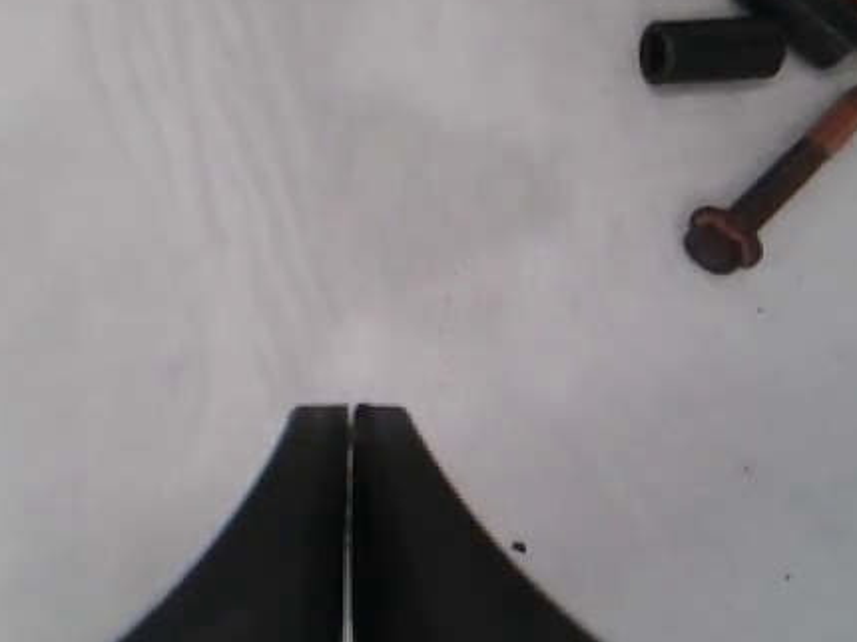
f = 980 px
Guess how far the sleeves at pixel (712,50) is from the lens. around 26 centimeters
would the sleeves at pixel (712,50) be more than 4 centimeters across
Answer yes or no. no
